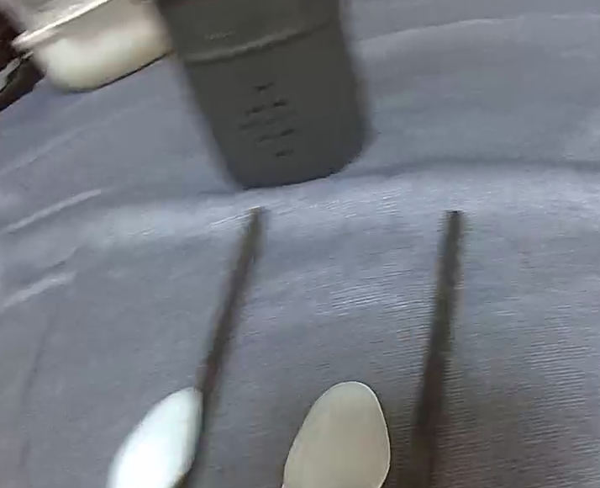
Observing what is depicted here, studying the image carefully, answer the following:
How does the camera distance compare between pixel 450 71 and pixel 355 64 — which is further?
pixel 450 71

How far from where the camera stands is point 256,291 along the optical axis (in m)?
0.179

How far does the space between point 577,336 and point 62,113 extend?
0.436 metres

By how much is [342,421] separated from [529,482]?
0.051 metres

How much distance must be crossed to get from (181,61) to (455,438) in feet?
0.566

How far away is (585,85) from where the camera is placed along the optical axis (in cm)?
23.4

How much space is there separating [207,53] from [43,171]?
203mm

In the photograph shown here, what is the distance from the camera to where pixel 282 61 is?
187mm

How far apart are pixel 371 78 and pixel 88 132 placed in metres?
0.205

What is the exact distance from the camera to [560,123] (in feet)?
0.693

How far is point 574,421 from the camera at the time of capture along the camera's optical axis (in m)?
0.114

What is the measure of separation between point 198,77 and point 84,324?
0.108 meters

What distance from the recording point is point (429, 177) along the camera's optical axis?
20.0cm

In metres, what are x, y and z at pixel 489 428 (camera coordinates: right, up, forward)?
(0.049, -0.046, 0.120)

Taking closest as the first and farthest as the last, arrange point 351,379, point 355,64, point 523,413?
point 523,413
point 351,379
point 355,64

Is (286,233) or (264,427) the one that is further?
(286,233)

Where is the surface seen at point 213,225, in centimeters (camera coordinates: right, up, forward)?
(-3.6, 0.8, 21.5)

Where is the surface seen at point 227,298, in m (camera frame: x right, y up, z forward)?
(-0.025, -0.019, 0.181)

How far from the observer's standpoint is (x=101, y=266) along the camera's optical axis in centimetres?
22.0

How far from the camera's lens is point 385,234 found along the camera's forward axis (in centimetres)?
18.2

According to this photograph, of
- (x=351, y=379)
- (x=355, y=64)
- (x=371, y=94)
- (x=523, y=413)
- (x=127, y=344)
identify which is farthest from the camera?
(x=371, y=94)

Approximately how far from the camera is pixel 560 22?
1.004ft
